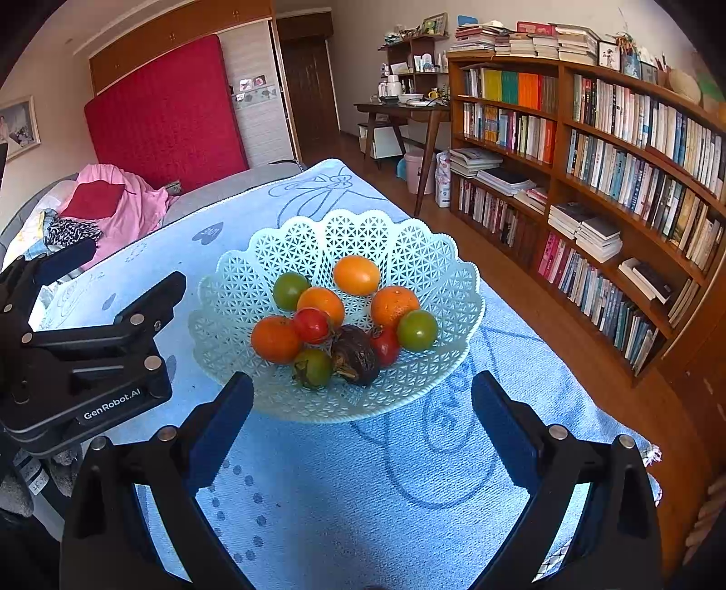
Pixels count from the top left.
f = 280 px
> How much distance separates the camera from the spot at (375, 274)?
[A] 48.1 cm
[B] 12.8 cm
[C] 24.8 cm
[C] 24.8 cm
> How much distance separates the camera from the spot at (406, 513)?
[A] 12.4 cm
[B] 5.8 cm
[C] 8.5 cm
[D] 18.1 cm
[A] 12.4 cm
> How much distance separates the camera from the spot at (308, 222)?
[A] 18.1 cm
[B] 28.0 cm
[B] 28.0 cm
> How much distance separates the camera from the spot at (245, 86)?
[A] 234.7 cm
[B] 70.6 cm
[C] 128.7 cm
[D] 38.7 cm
[A] 234.7 cm
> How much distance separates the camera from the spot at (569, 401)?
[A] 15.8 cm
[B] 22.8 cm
[A] 15.8 cm
